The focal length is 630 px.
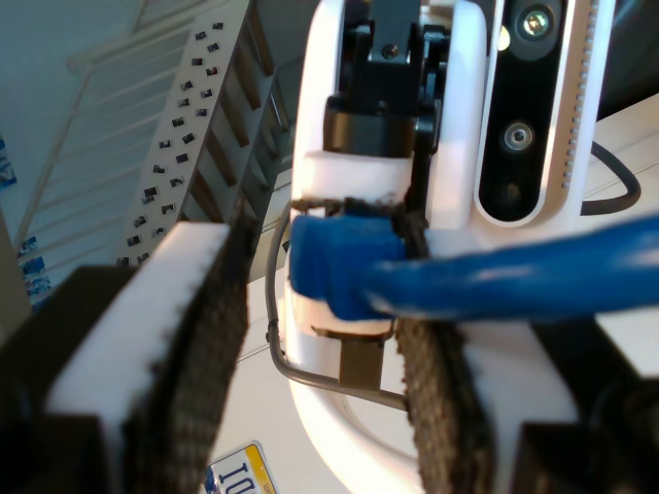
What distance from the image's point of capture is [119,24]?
4.048 m

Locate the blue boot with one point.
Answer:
[340, 269]

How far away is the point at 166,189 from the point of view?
457.3 centimetres

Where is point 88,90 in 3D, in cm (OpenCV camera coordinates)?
(-167.9, -104.5, 426.4)

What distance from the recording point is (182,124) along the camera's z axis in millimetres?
4428

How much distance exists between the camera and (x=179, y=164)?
14.810 ft

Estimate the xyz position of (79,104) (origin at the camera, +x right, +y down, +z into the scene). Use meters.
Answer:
(-1.754, -0.959, 4.312)

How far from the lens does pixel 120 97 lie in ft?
14.127

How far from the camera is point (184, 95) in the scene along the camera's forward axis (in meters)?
4.332

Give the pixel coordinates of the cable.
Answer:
[515, 273]

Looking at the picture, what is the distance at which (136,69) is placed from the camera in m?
4.210

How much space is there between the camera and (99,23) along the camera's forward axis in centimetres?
403.6
